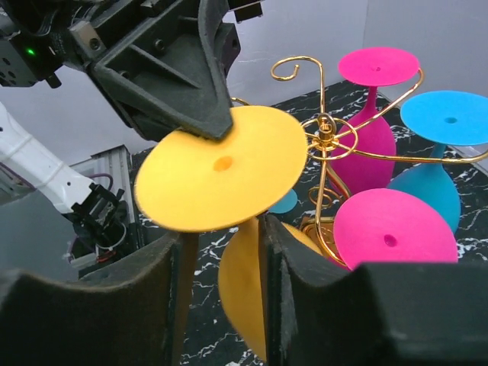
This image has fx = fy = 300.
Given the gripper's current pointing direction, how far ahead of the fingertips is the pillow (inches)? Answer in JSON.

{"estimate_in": null}

